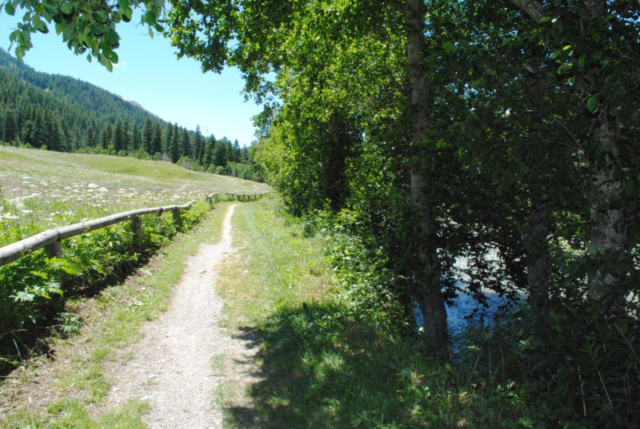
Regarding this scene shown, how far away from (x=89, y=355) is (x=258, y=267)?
17.5ft

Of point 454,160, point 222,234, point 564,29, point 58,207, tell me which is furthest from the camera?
point 222,234

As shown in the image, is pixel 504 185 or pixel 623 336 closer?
pixel 623 336

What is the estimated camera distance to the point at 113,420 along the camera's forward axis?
3.64 meters

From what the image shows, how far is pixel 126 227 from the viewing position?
903cm

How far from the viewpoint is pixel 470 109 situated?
4691mm

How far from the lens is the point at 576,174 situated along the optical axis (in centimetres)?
362

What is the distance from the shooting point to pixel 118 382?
14.4 ft

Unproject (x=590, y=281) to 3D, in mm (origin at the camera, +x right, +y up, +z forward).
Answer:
(2470, -612, 3312)

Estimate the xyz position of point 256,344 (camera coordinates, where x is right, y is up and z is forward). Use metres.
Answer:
(-0.99, -2.03, 5.65)

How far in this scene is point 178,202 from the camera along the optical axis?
19547 millimetres

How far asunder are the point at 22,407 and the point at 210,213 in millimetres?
21302

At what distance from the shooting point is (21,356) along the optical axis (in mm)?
4262

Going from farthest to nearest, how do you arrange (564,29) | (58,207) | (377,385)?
(58,207) → (377,385) → (564,29)

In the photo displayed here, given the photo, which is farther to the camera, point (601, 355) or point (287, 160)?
point (287, 160)

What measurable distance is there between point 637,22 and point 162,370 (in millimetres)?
6474

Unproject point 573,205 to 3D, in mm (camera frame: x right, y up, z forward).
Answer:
(3109, 104, 4449)

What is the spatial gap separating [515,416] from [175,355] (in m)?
4.33

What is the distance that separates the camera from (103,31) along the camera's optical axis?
8.60 feet

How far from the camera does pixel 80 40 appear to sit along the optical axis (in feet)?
8.34

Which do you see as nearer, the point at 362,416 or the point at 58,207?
the point at 362,416

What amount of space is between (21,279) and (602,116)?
703cm

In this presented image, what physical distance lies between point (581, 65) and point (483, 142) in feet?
3.94
